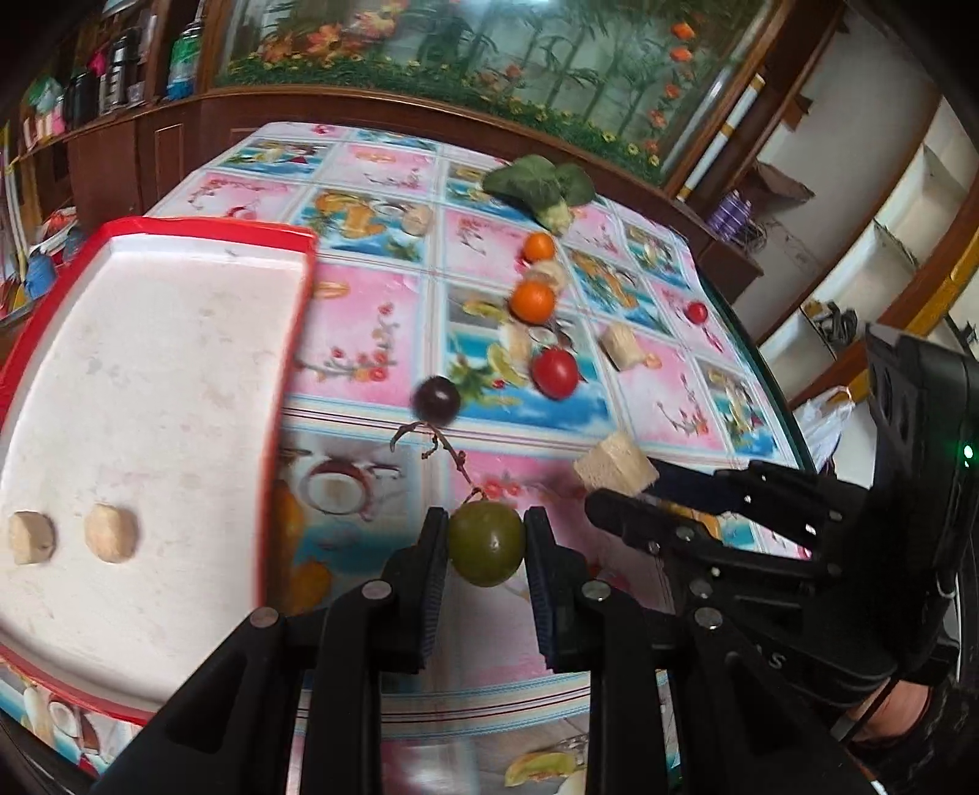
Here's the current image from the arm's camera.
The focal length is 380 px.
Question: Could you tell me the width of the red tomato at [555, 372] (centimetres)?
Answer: Approximately 3.1 cm.

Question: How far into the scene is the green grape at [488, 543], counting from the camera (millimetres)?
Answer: Approximately 106 mm.

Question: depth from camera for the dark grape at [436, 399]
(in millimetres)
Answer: Approximately 192 mm.

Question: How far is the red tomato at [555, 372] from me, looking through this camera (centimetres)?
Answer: Approximately 23.5 cm.

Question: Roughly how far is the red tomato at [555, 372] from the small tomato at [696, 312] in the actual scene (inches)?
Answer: Approximately 12.5 in.

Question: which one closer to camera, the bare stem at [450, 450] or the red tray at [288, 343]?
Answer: The red tray.

